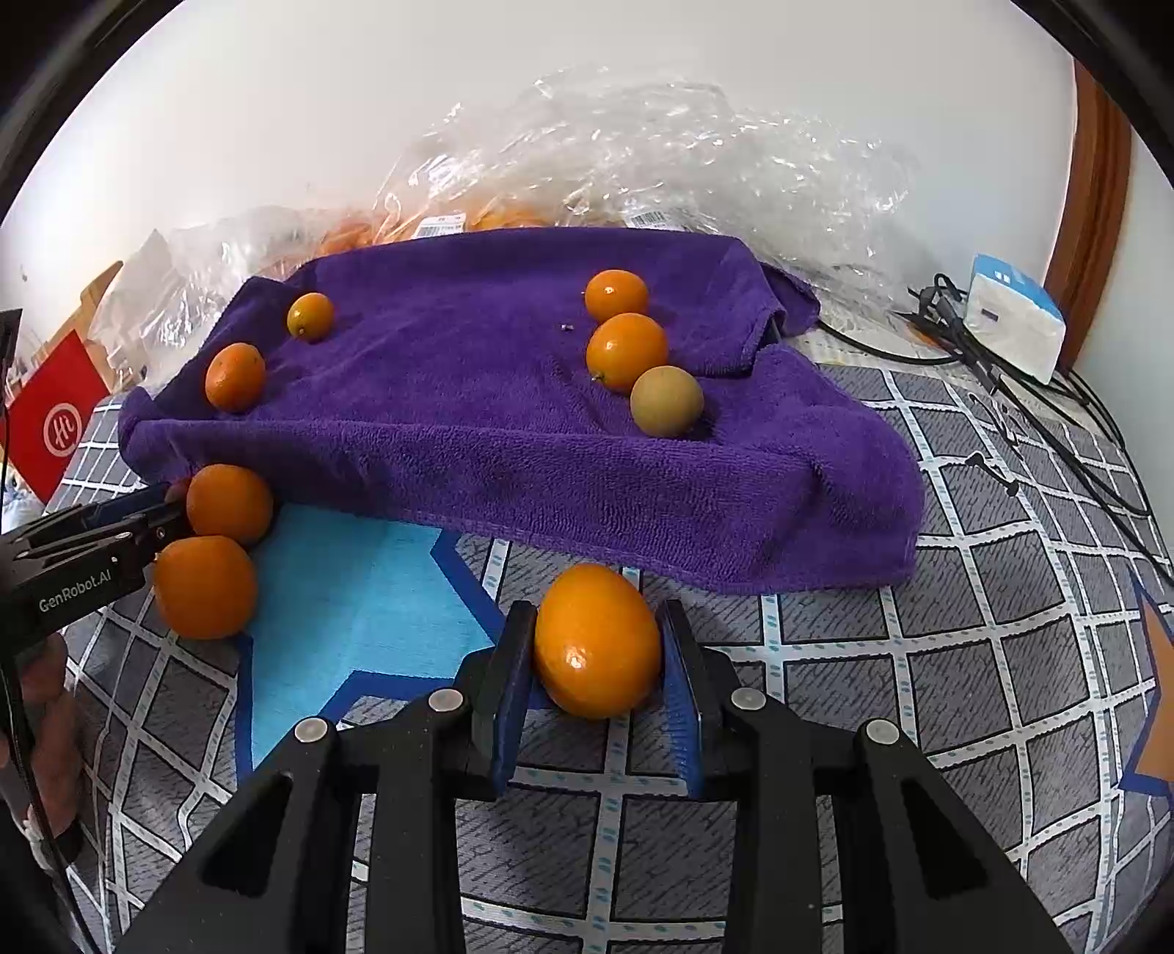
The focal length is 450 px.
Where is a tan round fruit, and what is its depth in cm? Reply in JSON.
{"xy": [666, 395], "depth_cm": 15.2}
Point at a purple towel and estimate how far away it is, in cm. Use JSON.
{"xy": [446, 402], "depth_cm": 18.5}
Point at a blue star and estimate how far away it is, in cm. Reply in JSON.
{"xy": [368, 607], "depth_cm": 13.0}
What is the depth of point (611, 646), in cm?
9.6
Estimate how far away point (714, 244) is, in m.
0.23
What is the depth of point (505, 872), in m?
0.08
